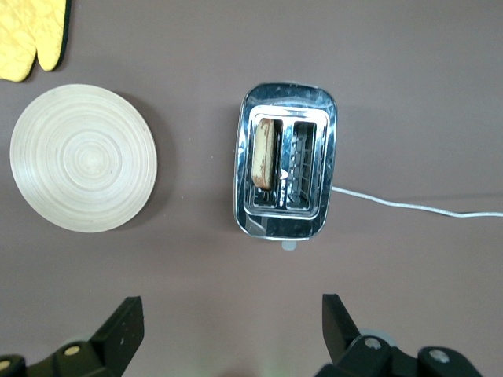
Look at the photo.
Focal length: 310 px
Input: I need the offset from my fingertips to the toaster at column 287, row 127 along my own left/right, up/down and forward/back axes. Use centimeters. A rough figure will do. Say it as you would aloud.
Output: seven centimetres to the right, twelve centimetres up and thirty-three centimetres forward
